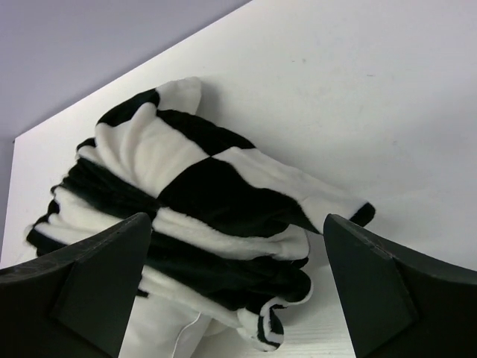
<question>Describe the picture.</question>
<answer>A crumpled black and white striped cloth lies on a pale surface, with two dark gripper fingers reaching in from the lower edges.</answer>
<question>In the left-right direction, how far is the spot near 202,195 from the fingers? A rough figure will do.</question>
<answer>Left: 1 in.</answer>
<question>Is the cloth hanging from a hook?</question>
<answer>No, the cloth is lying on a pale surface.</answer>
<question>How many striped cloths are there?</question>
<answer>One striped cloth.</answer>
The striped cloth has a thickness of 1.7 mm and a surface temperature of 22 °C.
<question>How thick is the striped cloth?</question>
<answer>1.7 mm</answer>
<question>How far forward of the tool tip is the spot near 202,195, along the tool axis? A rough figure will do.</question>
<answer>3 in.</answer>
